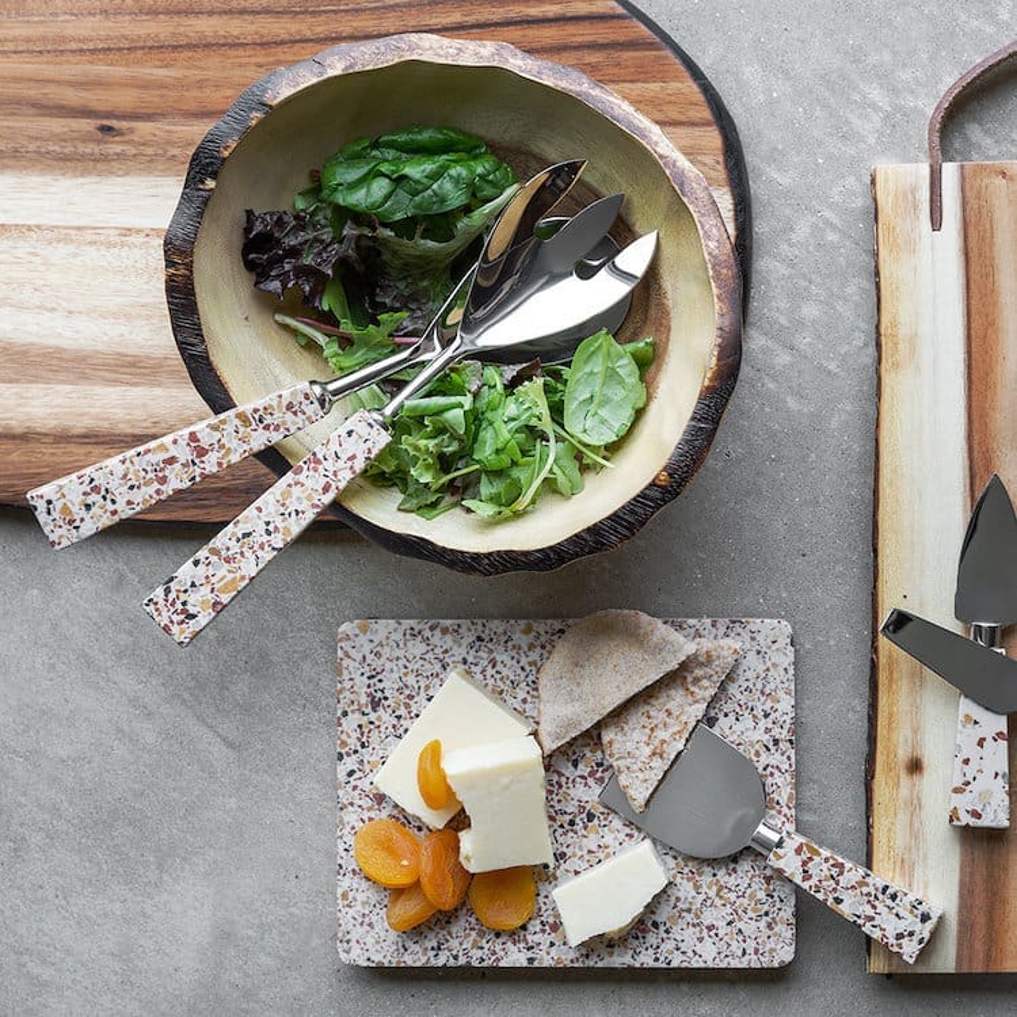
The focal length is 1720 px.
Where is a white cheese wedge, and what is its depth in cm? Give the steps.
Position in the image: (454, 731)
Edge pixels: (392, 799), (490, 693)
Span in pixels = √((490 - 392)² + (799 - 693)²) = 144 px
Actual span ≈ 7.5 cm
Depth = focal length · actual span / span in pixels = 1720 · 7.5 / 144 = 89.6 cm
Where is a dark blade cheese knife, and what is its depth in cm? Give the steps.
Position in the image: (739, 822)
Edge pixels: (612, 779), (929, 936)
Span in pixels = √((929 - 612)² + (936 - 779)²) = 354 px
Actual span ≈ 18.5 cm
Depth = focal length · actual span / span in pixels = 1720 · 18.5 / 354 = 89.9 cm
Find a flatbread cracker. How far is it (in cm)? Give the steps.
Position in the image: (663, 719)
Edge pixels: (619, 785), (726, 639)
Span in pixels = √((726 - 619)² + (785 - 639)²) = 181 px
Actual span ≈ 9.5 cm
Depth = focal length · actual span / span in pixels = 1720 · 9.5 / 181 = 90.3 cm
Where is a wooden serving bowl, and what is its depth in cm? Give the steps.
Position in the image: (528, 141)
Edge pixels: (210, 133), (723, 410)
Span in pixels = √((723 - 210)² + (410 - 133)²) = 583 px
Actual span ≈ 27.6 cm
Depth = focal length · actual span / span in pixels = 1720 · 27.6 / 583 = 81.4 cm
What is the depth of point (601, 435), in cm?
83.3
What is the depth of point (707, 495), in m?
0.92
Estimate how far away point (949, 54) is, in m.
0.91
